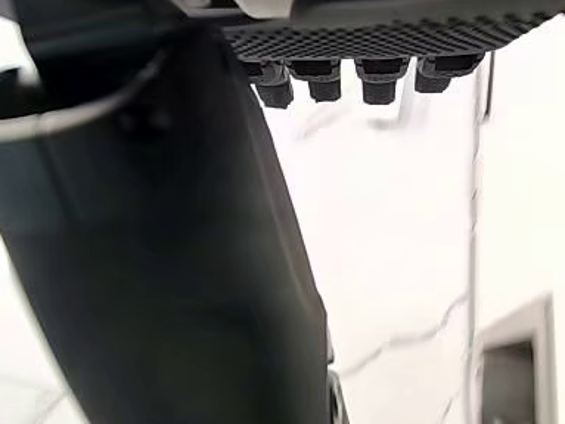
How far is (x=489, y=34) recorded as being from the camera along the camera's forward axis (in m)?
0.068

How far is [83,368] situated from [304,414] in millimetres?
32

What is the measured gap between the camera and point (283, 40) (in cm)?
7.3

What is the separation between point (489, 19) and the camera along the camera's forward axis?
60 millimetres

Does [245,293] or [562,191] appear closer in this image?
[245,293]

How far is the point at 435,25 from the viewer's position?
2.60 inches

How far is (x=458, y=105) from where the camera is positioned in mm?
803

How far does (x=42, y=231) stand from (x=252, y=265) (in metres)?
0.023

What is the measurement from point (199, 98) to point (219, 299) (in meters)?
0.024

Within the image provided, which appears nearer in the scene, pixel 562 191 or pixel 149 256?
pixel 149 256

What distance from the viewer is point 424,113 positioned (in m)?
0.822

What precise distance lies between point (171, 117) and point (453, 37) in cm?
4.9

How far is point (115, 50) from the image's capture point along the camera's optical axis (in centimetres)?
5.4

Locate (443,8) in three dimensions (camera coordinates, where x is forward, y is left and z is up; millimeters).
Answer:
(55, -21, 27)

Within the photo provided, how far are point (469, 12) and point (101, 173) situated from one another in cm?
5.0

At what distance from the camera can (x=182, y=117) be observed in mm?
51

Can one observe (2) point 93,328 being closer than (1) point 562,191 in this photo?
Yes

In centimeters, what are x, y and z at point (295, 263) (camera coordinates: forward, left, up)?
(6.7, -0.2, -0.8)

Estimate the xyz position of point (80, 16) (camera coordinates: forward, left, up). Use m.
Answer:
(0.054, 0.023, 0.022)

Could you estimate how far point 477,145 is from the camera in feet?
2.491
